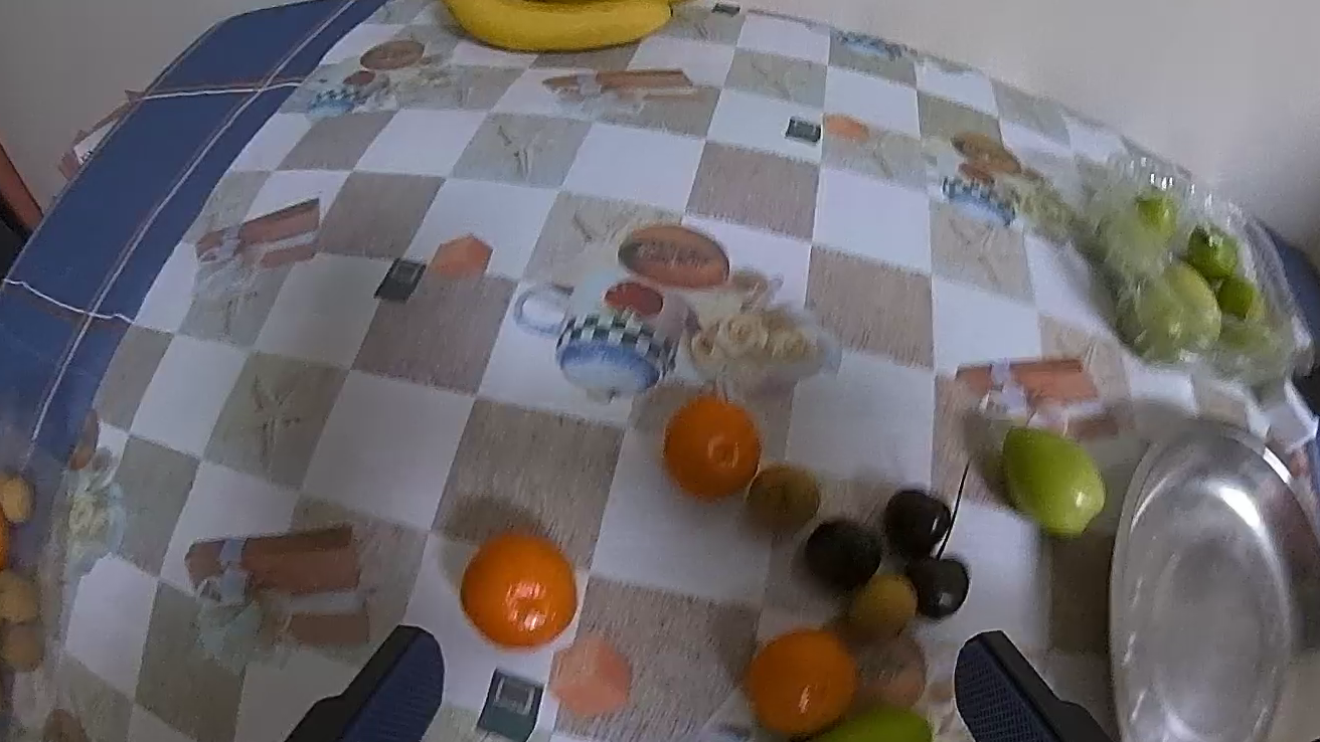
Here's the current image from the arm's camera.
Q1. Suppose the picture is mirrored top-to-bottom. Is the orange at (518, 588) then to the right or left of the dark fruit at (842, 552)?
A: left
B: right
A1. A

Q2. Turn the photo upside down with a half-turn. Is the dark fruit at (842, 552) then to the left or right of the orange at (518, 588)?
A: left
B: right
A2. A

